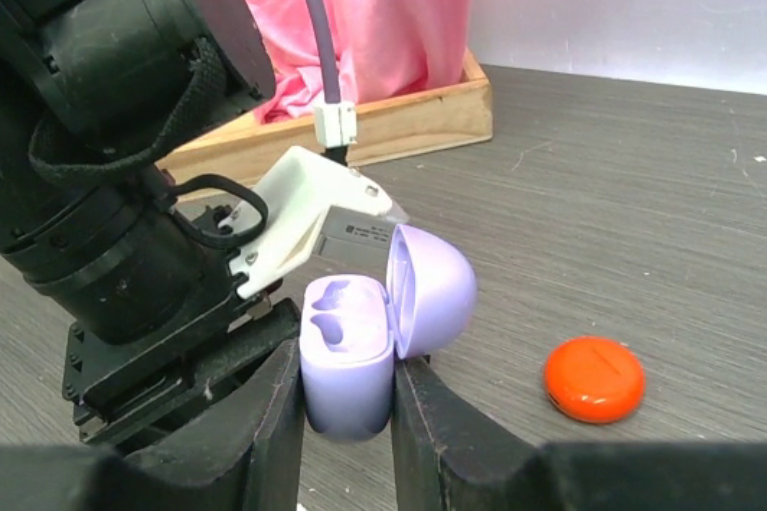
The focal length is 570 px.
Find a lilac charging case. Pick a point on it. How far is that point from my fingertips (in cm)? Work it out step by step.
Where the fingertips would meet: pixel (347, 356), depth ≈ 14.9 cm
Lilac charging case: pixel (358, 325), depth ≈ 12.5 cm
Ahead = object depth - fingertip depth = 12.5 - 14.9 = -2.4 cm
Right of the fingertips ≈ 0.3 cm
Down from the fingertips ≈ -1.0 cm
Total distance = sqrt(ahead^2 + right^2 + down^2) = sqrt((-2.4)^2 + 0.3^2 + (-1.0)^2) = 2.6 cm
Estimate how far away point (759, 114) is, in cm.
46.7
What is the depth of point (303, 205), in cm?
21.8
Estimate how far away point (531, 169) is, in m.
0.468
